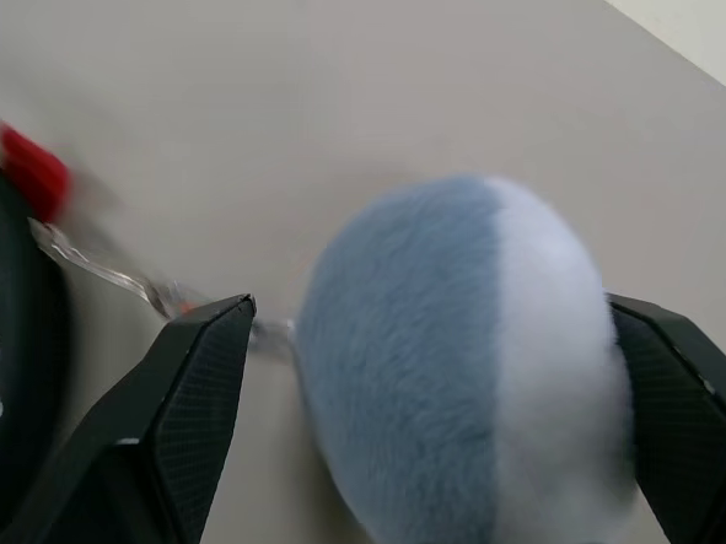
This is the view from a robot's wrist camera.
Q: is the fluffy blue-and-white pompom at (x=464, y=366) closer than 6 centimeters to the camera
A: No.
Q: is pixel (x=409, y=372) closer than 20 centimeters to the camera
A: Yes.
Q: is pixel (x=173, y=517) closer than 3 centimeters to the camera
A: No.
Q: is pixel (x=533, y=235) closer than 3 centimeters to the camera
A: No.
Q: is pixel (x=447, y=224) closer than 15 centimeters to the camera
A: Yes.
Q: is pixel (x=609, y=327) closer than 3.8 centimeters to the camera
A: No.
